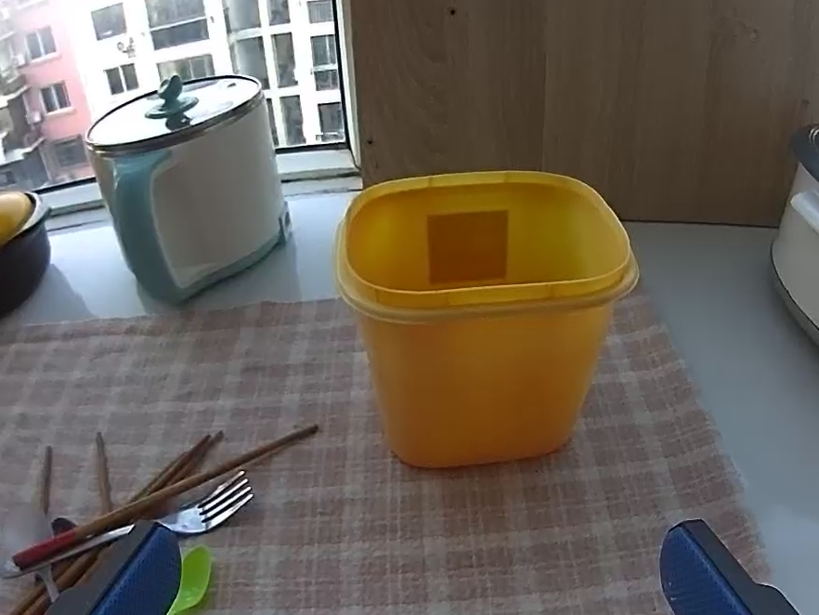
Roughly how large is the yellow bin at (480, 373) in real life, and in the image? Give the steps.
Actual size ≈ 17.3 cm
Edge pixels: (475, 172), (509, 462)
Size in pixels = √((509 - 475)² + (462 - 172)²) = 292 px
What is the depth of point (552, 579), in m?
0.289
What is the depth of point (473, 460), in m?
0.339
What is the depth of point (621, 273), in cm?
25.1
